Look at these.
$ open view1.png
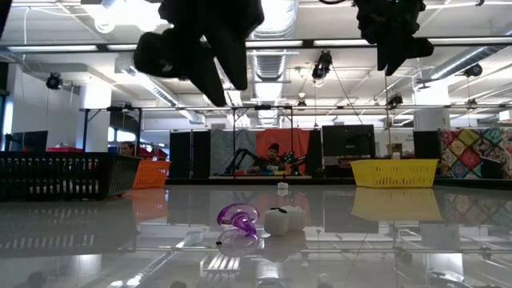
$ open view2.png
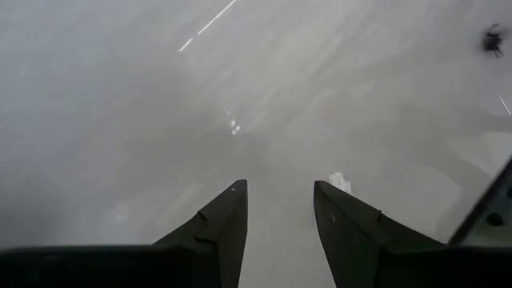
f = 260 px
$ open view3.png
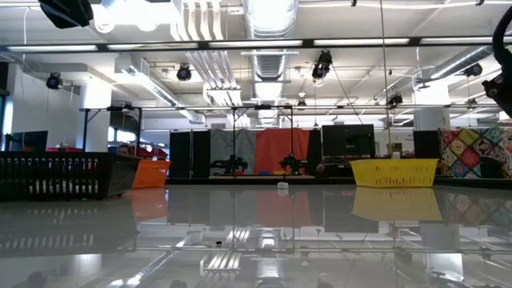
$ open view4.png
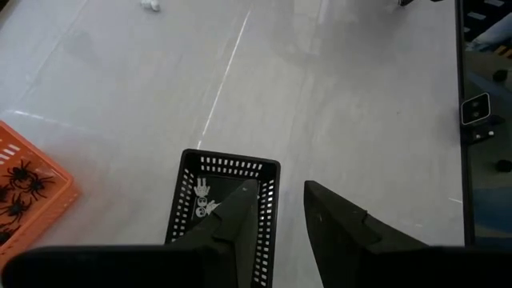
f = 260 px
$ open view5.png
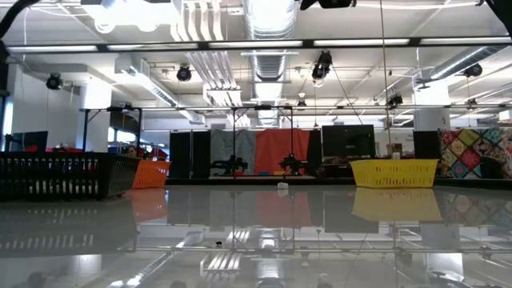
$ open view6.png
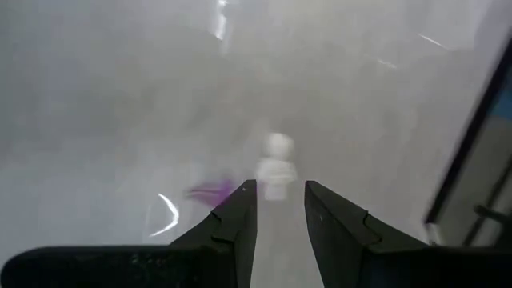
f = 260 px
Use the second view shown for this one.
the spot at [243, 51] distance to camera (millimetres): 199
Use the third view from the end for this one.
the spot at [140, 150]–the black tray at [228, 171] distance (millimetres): 119
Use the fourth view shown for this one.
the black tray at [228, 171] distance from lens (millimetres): 327
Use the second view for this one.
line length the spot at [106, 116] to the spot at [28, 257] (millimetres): 165
